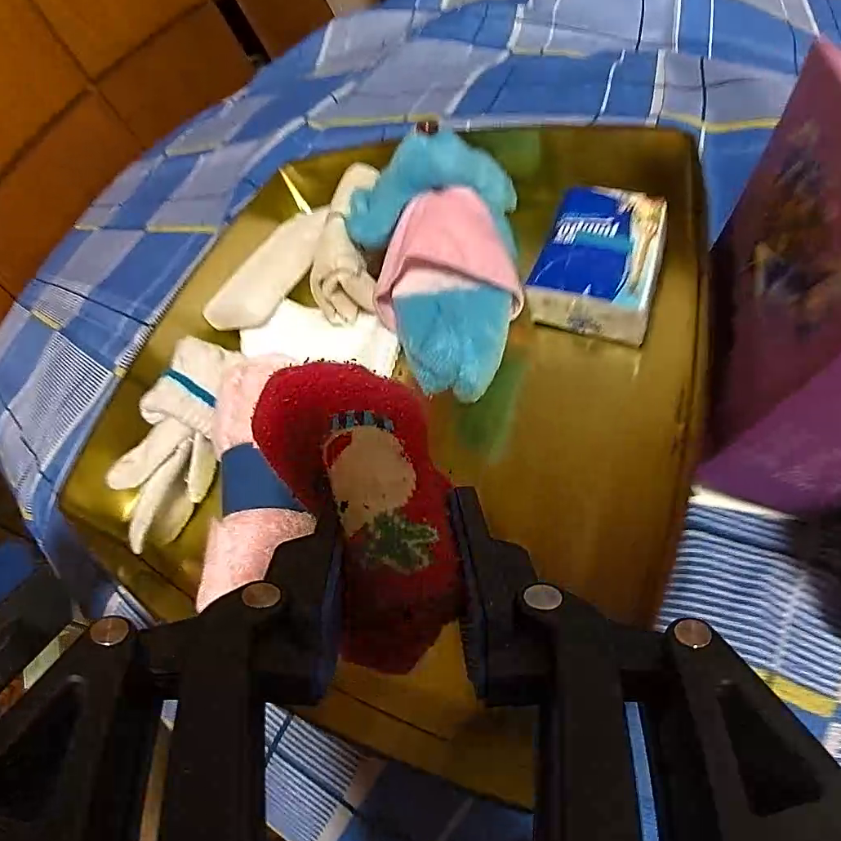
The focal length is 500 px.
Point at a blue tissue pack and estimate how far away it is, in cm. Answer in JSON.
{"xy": [594, 276], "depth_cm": 19.6}
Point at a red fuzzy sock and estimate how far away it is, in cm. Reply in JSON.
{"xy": [340, 430], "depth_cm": 11.3}
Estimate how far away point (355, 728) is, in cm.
11.6
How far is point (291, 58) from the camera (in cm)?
66.9
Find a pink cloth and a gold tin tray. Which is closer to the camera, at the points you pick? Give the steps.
Pink cloth: pixel (444, 235), depth ≈ 21.1 cm
Gold tin tray: pixel (580, 442), depth ≈ 19.0 cm
Depths: 19.0 < 21.1
Closer: gold tin tray
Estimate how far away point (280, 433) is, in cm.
13.7
